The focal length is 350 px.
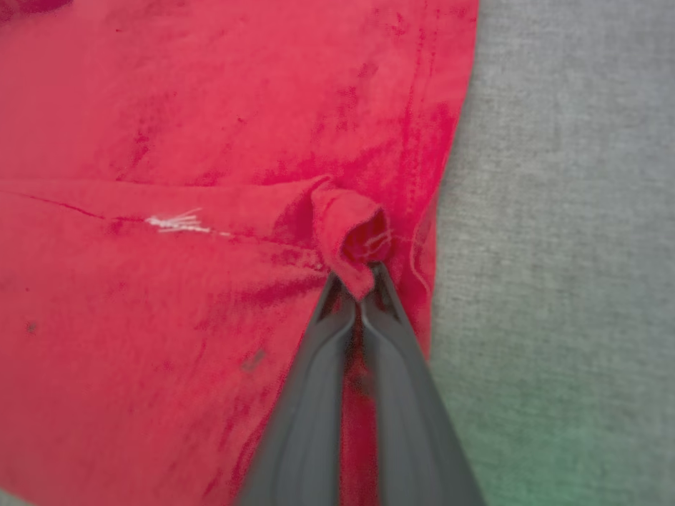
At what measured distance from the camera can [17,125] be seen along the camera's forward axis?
149 mm

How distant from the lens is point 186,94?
13.2 centimetres

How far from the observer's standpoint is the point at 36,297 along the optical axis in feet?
0.38

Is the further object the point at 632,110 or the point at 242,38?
the point at 242,38

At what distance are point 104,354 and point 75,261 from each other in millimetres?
33

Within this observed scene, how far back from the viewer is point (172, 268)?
4.26 inches

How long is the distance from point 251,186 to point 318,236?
1.21 inches

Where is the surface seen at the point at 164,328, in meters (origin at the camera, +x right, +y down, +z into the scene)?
(-0.051, 0.022, 0.104)

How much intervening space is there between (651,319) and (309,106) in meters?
0.12

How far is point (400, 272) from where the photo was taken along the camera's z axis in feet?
0.31

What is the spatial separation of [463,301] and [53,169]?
0.15 metres

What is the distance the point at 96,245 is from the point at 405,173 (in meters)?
0.10

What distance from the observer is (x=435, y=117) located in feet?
0.35

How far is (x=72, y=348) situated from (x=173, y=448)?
4.7cm

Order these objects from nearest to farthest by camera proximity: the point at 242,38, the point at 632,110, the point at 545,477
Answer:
the point at 545,477 < the point at 632,110 < the point at 242,38

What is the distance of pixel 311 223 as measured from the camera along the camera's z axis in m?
0.10

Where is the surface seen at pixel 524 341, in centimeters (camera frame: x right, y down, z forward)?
(4.7, 2.2, 8.6)

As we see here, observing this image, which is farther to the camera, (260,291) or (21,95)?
(21,95)

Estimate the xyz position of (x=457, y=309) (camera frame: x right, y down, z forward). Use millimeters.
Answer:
(32, 15, 91)

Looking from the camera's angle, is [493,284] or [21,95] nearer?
[493,284]

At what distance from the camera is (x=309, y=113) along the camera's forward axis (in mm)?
117

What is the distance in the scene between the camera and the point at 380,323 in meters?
0.08

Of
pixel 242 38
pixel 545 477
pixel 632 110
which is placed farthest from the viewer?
pixel 242 38
